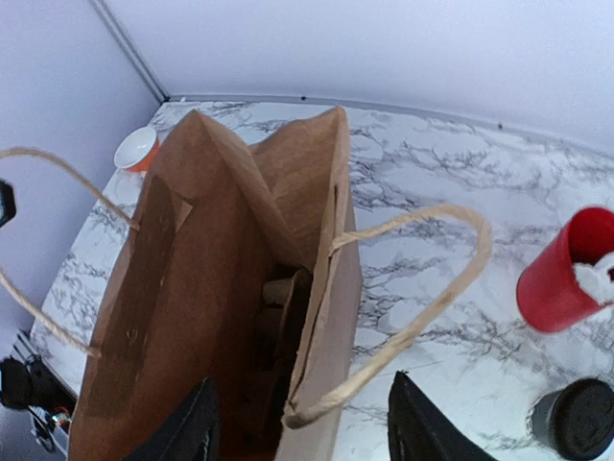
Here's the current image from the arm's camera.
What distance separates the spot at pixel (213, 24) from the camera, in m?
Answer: 0.581 m
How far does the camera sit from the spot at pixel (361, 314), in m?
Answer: 0.426 m
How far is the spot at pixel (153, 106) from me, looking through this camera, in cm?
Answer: 84.7 cm
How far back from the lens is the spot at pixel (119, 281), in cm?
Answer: 16.5 cm
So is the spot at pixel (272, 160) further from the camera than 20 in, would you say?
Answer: nope
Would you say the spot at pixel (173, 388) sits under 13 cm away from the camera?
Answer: nope
